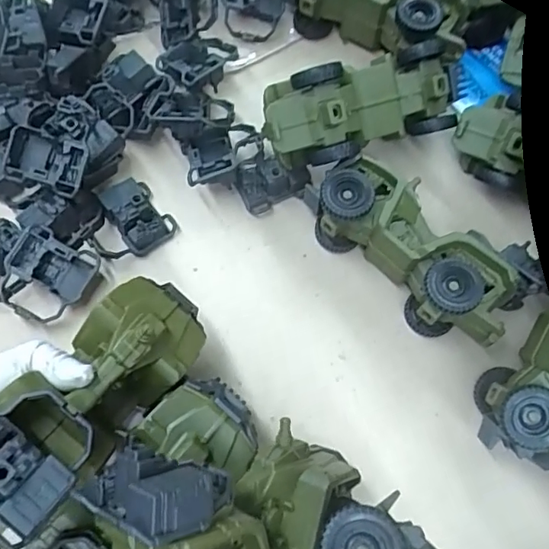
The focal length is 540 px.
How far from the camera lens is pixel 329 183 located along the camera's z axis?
0.448 metres

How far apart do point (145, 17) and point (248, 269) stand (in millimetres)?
332

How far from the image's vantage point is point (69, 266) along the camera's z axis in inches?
19.21

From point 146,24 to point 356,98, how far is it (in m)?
0.289

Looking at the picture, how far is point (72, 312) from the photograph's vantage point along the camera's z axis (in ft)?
1.597

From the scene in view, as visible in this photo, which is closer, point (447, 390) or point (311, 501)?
point (311, 501)

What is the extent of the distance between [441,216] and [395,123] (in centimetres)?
11.1

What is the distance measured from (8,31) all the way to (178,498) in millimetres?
467

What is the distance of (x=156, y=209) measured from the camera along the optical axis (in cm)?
51.7

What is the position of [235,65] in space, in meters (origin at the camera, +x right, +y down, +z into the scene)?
(-0.041, -0.225, 0.581)

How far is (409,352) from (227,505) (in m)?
0.242

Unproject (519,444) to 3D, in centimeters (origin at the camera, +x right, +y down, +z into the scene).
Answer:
(17.6, 12.2, 38.7)

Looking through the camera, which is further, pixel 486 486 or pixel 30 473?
pixel 486 486

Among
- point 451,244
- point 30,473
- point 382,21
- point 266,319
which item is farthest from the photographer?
point 382,21

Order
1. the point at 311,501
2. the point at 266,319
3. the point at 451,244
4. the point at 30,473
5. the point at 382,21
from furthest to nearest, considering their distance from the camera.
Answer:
the point at 382,21
the point at 266,319
the point at 451,244
the point at 311,501
the point at 30,473

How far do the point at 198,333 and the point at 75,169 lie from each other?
0.191 metres

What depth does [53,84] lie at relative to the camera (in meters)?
0.506

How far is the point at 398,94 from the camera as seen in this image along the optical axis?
1.637 feet

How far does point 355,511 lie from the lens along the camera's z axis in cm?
28.6

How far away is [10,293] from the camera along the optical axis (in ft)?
1.553

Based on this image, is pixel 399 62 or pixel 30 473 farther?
pixel 399 62

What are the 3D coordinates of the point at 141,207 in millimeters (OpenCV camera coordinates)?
(-121, -61, 492)

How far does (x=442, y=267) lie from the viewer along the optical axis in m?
0.422
